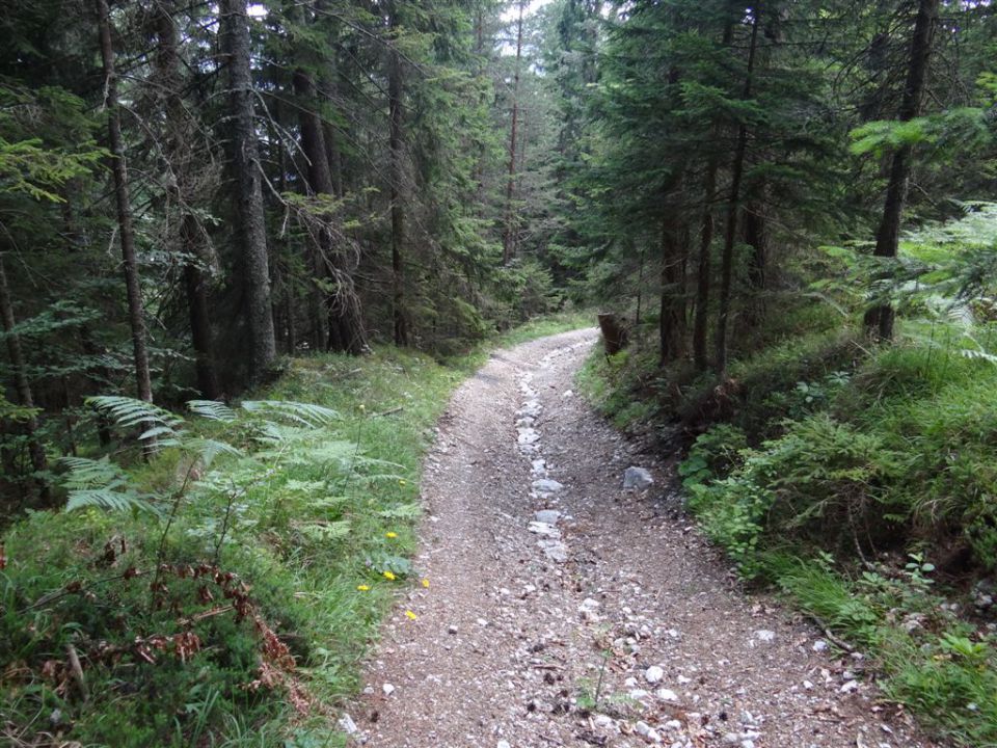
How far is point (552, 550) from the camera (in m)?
7.043
